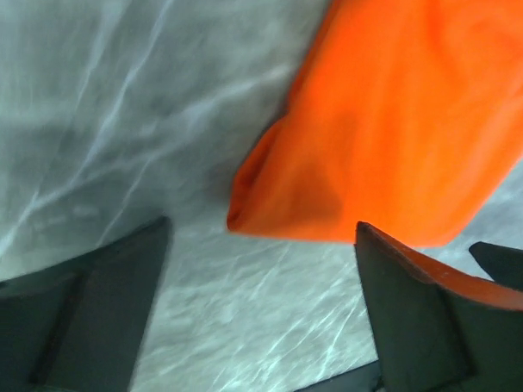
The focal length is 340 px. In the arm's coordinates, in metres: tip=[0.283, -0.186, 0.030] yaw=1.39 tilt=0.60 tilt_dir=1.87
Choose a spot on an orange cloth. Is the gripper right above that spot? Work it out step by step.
Orange cloth: pixel (419, 98)
Going straight down, the gripper lands at: (254, 220)
Gap right in the image ≈ 0.088 m
Gap up in the image ≈ 0.042 m
Image right, in the arm's axes = (cos(yaw), sin(yaw)) = (cos(1.39), sin(1.39)) = (0.180, 0.984)
Image up, in the arm's axes = (-sin(yaw), cos(yaw)) = (-0.984, 0.180)
Move = gap right · image right + gap up · image up = 0.088 · (0.180, 0.984) + 0.042 · (-0.984, 0.180) = (-0.025, 0.094) m
New position = tip + move = (0.283, -0.186) + (-0.025, 0.094) = (0.258, -0.092) m
Length of the move = √((-0.025)² + 0.094²) = 0.097 m
Lined up (within 0.02 m)? 0.097 ≥ 0.02, so no
